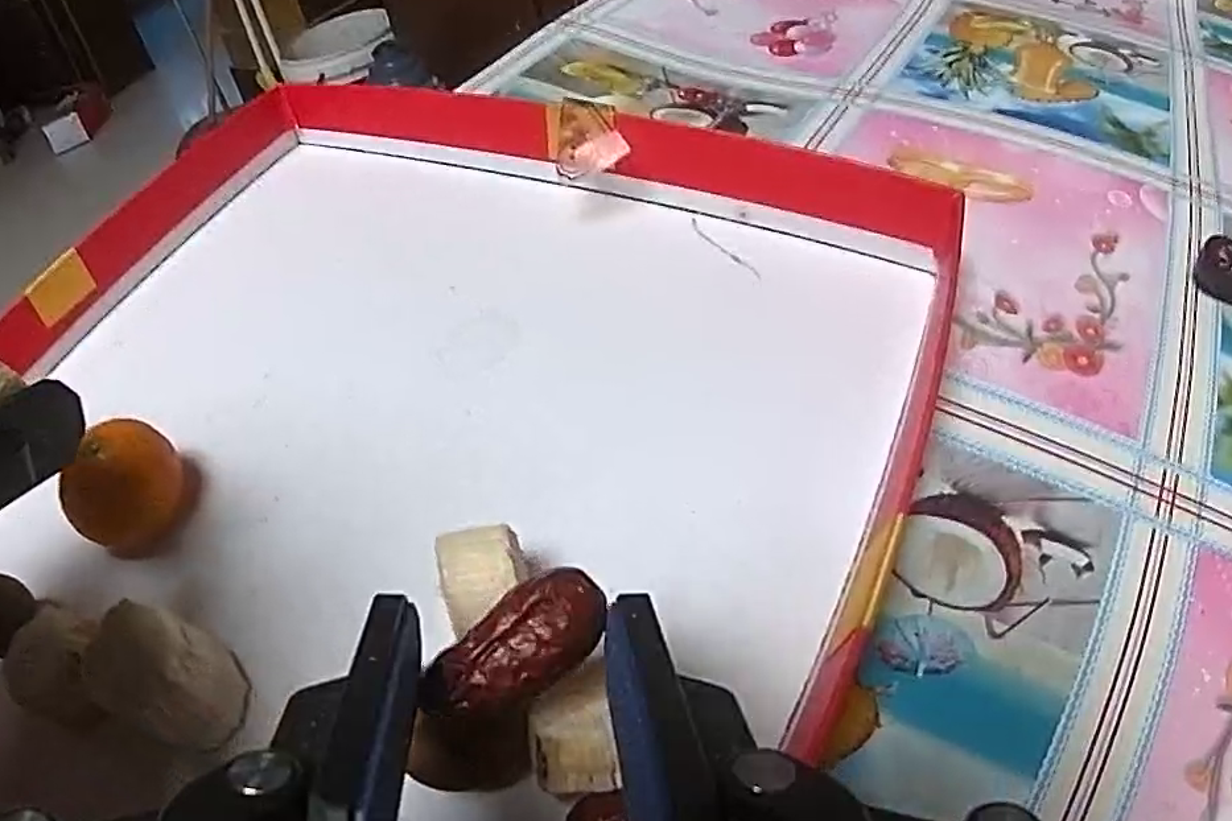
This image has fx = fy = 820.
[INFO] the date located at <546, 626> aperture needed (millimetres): 14
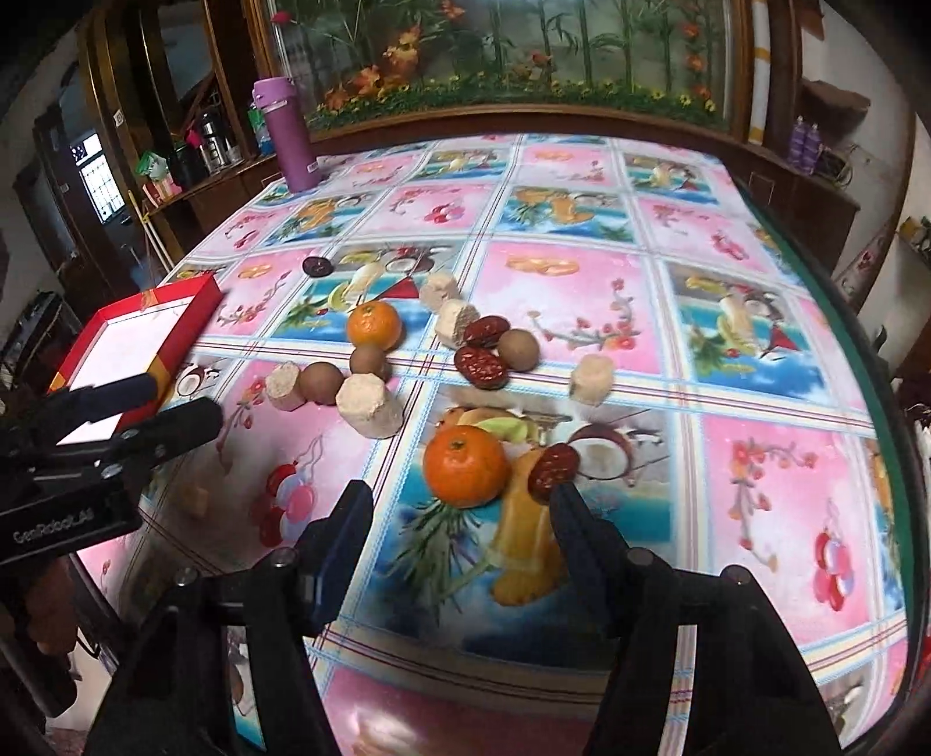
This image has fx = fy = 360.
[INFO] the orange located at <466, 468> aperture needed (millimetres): 33
